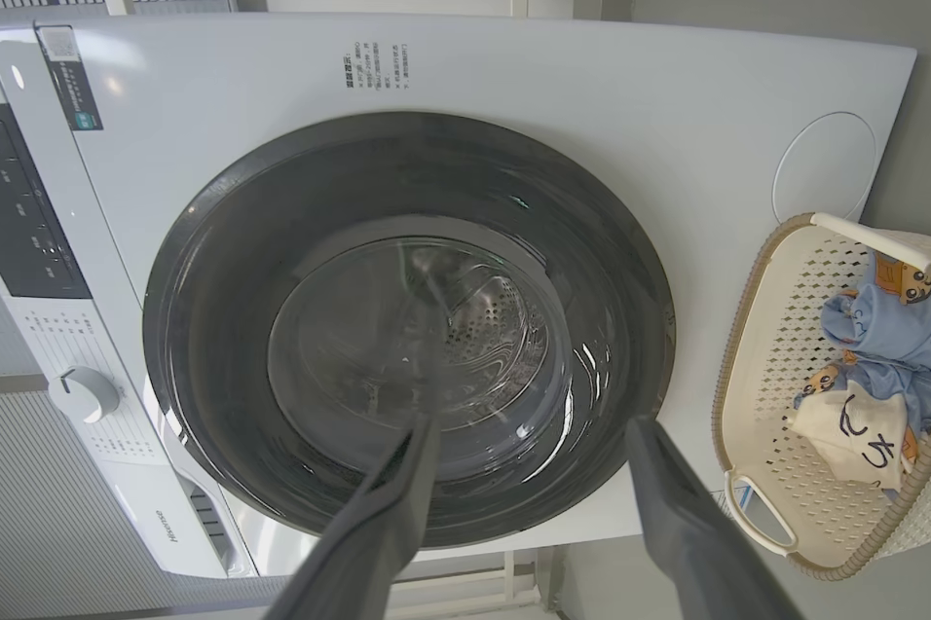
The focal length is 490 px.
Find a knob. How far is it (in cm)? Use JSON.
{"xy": [84, 390], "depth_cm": 41.9}
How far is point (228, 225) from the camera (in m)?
0.337
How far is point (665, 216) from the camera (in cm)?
42.5
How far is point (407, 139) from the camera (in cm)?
33.6
